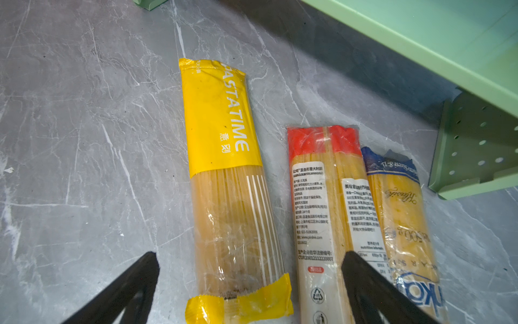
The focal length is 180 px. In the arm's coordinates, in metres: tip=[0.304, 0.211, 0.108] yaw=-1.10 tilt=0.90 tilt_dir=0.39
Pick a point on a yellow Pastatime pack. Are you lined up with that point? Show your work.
Yellow Pastatime pack: at (224, 140)
Where the gripper would land, going straight down: (242, 254)
Offset right in the picture: about -0.020 m
Offset up in the picture: about 0.101 m
Picture right, in the arm's axes = (cos(yaw), sin(yaw)) = (cos(-1.10), sin(-1.10)) = (0.454, -0.891)
Picture up, in the arm's axes = (-sin(yaw), cos(yaw)) = (0.891, 0.454)
Move = offset right * picture right + offset up * picture up = -0.020 * (0.454, -0.891) + 0.101 * (0.891, 0.454) = (0.081, 0.064) m
New position = tip + move = (0.304, 0.211) + (0.081, 0.064) = (0.385, 0.275) m
Distance to move = sqrt(0.081^2 + 0.064^2) = 0.103 m
Lined up (within 0.02 m)? 0.103 >= 0.02, so no
